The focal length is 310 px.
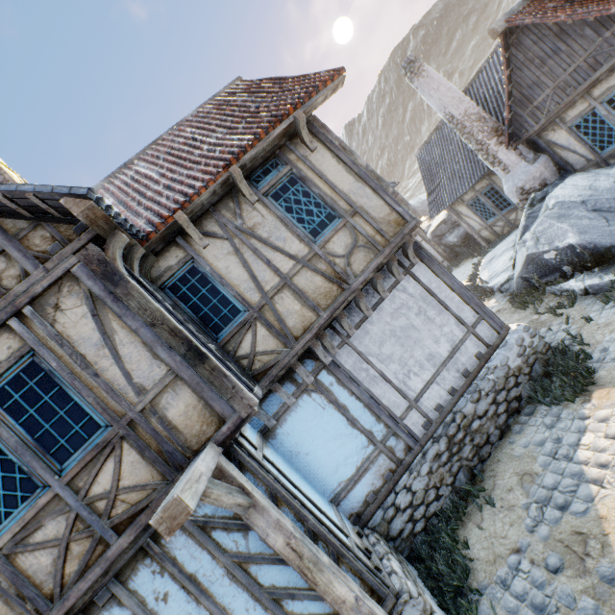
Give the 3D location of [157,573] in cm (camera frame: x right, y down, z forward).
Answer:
(-178, 315, 365)

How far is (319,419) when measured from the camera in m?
5.69

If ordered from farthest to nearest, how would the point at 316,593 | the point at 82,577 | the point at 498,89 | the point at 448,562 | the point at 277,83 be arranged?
the point at 498,89, the point at 277,83, the point at 448,562, the point at 316,593, the point at 82,577

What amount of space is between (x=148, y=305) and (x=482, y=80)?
49.8ft

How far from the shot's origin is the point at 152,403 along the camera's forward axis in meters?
3.76

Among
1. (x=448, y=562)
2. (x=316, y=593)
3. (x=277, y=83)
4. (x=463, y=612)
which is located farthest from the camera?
(x=277, y=83)

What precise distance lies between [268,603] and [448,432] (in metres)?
3.93

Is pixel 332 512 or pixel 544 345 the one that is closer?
pixel 332 512

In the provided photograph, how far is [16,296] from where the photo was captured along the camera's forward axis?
374 cm

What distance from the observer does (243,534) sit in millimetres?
3836

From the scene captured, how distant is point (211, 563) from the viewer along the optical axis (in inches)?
147

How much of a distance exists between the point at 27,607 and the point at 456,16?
117 meters

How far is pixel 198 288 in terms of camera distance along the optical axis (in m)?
5.21

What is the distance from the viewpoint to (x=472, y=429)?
5832 millimetres

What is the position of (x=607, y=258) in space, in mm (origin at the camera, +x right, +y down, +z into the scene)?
(6672, -1078, 6832)

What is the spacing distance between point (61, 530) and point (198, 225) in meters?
4.47

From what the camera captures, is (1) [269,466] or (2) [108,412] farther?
(1) [269,466]

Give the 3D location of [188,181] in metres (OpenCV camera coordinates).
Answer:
(-2.10, -2.23, 5.43)

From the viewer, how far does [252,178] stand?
223 inches

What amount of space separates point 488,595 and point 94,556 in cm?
495

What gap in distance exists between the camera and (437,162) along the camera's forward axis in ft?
50.4

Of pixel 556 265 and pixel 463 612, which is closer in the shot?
pixel 463 612

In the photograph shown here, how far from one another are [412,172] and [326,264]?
84.5m
